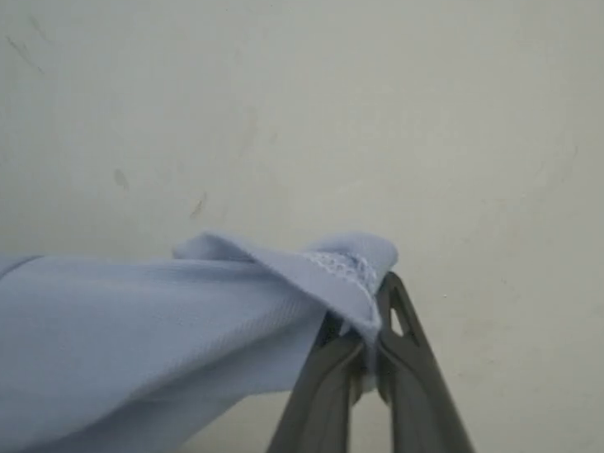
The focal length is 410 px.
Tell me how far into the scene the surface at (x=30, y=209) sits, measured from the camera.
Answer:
37.8 cm
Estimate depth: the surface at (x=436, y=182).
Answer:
29.6 cm
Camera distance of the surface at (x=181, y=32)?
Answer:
28.6 cm
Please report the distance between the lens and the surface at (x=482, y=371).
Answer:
37.0 cm
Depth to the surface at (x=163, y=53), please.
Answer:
29.4 cm
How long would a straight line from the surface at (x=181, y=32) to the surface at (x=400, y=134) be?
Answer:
16.2 cm
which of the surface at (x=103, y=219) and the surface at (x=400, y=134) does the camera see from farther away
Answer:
the surface at (x=103, y=219)
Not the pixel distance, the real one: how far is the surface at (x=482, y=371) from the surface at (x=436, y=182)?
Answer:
20.2 cm
